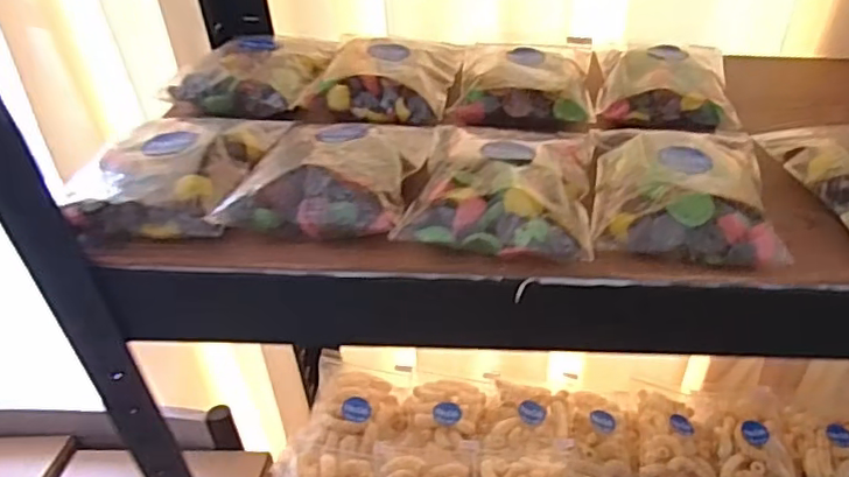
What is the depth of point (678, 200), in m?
0.34
